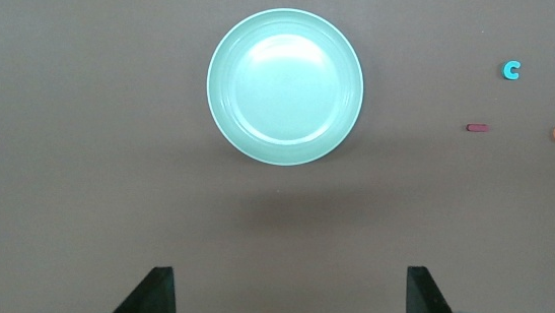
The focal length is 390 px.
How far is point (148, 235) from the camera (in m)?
0.55
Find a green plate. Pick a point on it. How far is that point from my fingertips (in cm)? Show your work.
Where the fingertips would meet: at (291, 275), depth ≈ 16.4 cm
Green plate: at (285, 78), depth ≈ 51.5 cm
Ahead = object depth − fingertip depth = 51.5 − 16.4 = 35.1 cm
Right of the fingertips ≈ -3.0 cm
Down from the fingertips ≈ -12.4 cm
Distance = √(ahead² + right² + down²) = √(35.1² + (-3.0)² + (-12.4)²) = 37.3 cm
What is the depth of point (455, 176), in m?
0.55
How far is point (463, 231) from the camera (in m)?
0.56
